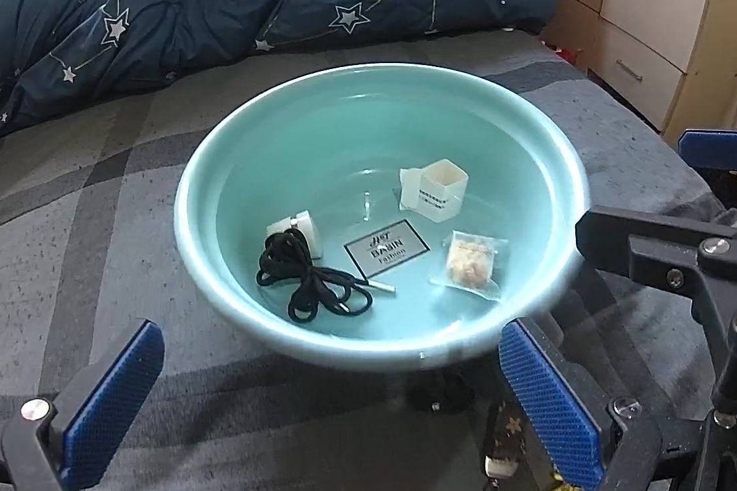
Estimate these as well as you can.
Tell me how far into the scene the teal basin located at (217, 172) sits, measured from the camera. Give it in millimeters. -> 289
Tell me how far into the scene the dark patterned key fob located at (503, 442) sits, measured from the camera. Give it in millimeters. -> 190
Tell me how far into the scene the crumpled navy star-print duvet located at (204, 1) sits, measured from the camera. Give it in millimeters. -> 516
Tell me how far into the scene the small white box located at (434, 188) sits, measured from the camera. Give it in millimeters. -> 317
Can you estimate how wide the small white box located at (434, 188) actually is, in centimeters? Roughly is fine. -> 5
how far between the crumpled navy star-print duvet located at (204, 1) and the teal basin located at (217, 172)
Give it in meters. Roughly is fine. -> 0.37
